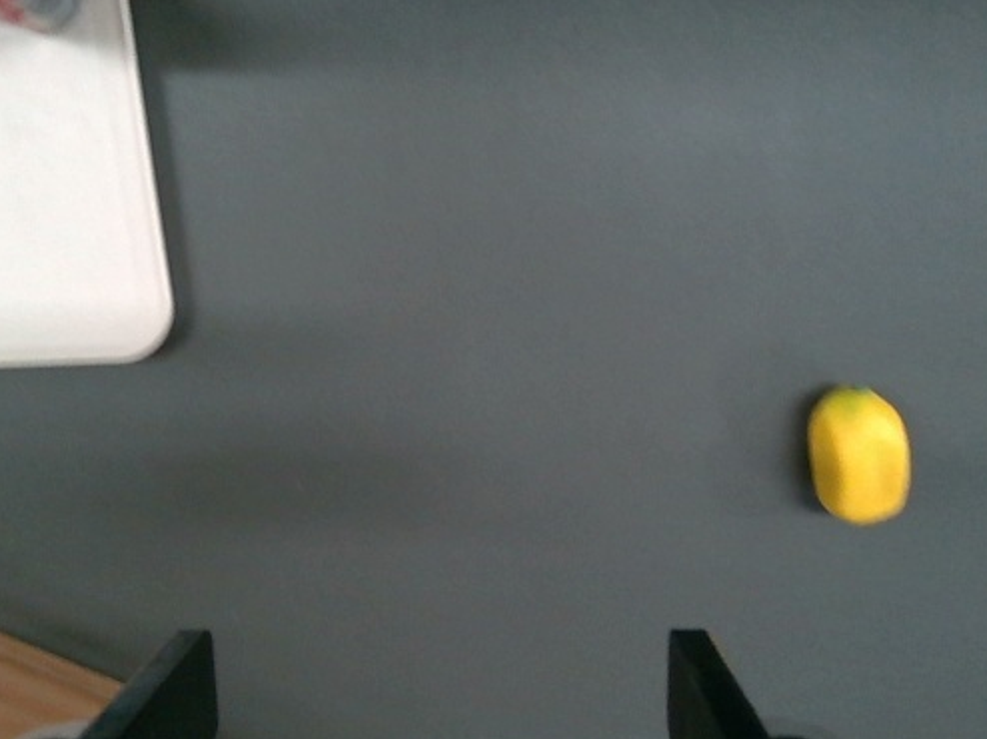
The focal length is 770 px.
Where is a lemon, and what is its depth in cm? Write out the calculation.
Pixel: (860, 448)
Endpoints: (859, 388), (859, 524)
Span in the image = 524 - 388 = 136 px
True span ≈ 7.9 cm
Depth = focal length * true span / span in the image = 770 * 7.9 / 136 = 44.7 cm
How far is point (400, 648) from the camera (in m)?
0.50
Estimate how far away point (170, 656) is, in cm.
12.7
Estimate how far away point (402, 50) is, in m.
0.40
